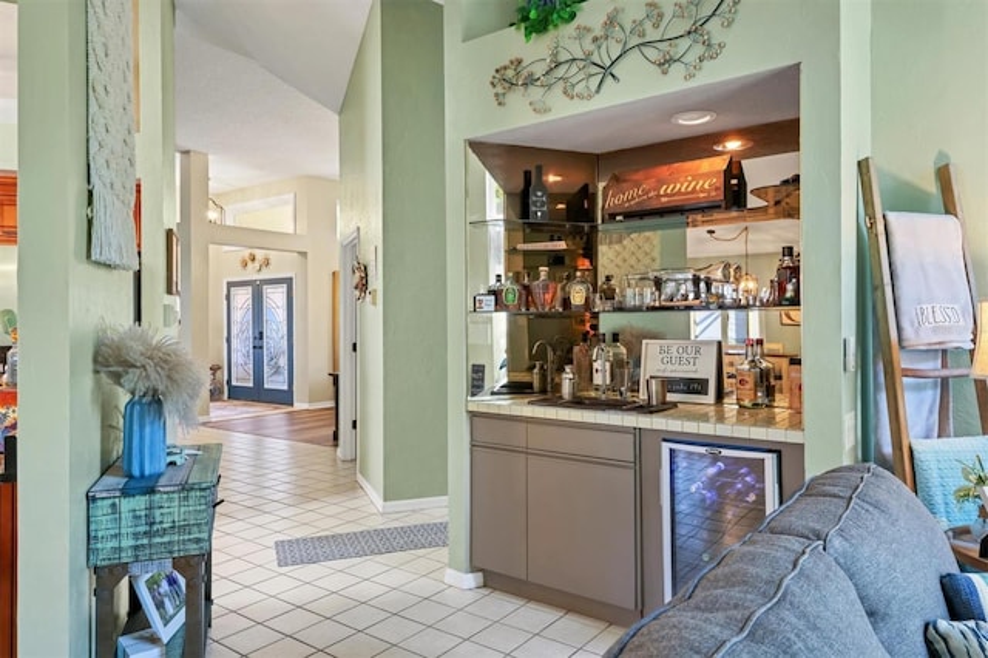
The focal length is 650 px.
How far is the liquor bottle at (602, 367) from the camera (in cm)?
323.2
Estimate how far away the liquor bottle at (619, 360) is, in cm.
324.2
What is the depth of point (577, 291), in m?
3.309
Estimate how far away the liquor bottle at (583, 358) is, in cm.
336.1
